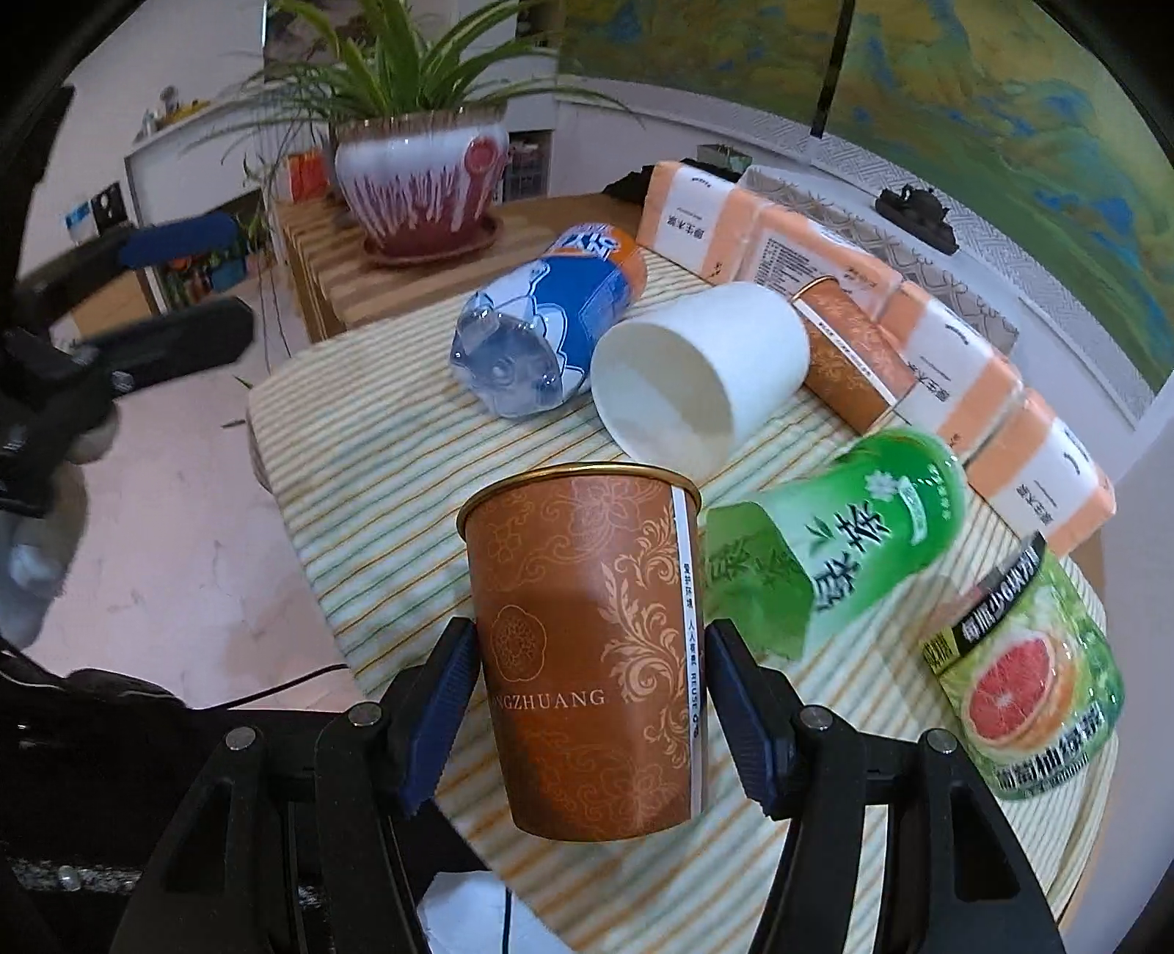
For this image, determine the depth of the striped tablecloth at (x=412, y=470).
A: 88.4 cm
B: 187.8 cm
C: 41.6 cm
D: 19.6 cm

D

Let's figure out how wide the brown paper cup at (x=588, y=632) is.
A: 15.7 cm
B: 9.2 cm
C: 5.3 cm

C

What's the z-distance of the brown paper cup at (x=588, y=632) from the camera?
A: 9.3 cm
B: 26.0 cm
C: 15.5 cm

A

